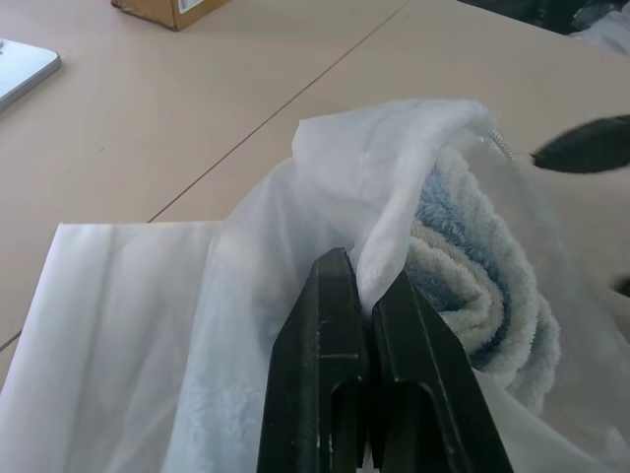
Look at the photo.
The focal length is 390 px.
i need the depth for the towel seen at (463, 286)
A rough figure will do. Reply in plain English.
That's 0.09 meters.
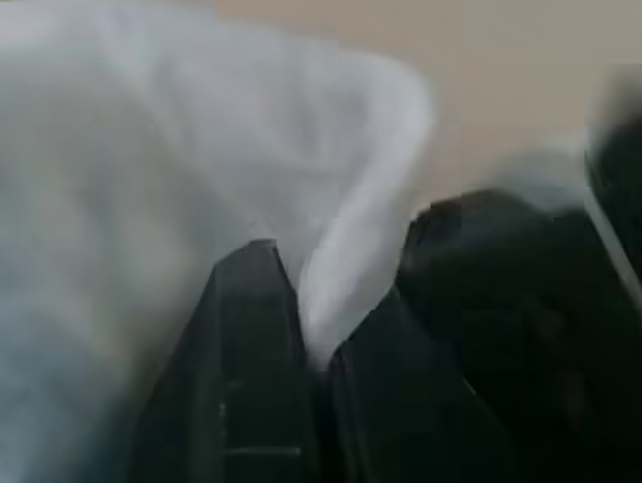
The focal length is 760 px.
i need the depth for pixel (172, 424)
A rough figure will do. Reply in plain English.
That's 0.06 meters.
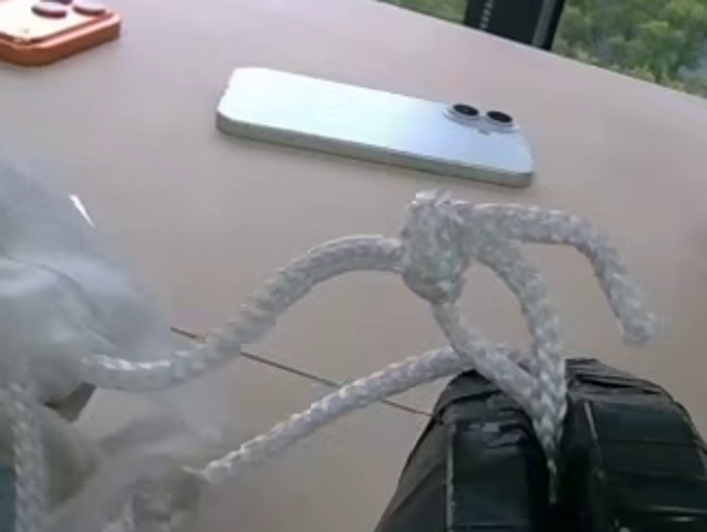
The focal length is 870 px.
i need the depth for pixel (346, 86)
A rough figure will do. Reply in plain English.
That's 0.44 meters.
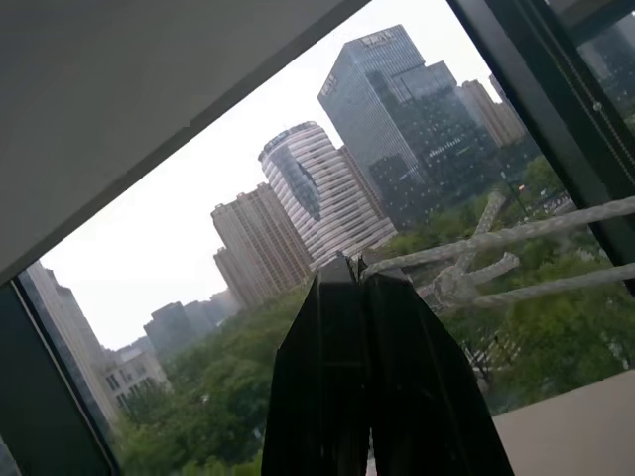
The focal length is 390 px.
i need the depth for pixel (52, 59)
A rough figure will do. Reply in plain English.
That's 0.80 meters.
